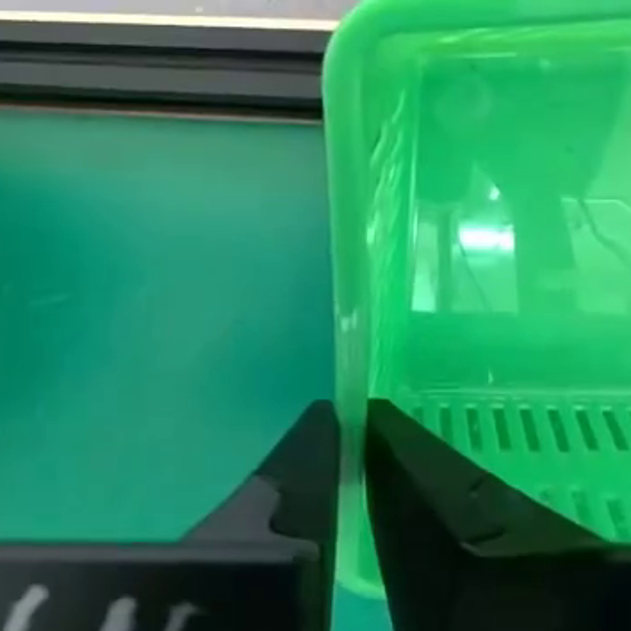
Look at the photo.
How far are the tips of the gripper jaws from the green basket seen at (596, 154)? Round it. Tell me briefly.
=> The distance separating the green basket seen at (596, 154) from the fingertips is 4 inches.
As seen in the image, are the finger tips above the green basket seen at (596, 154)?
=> No.
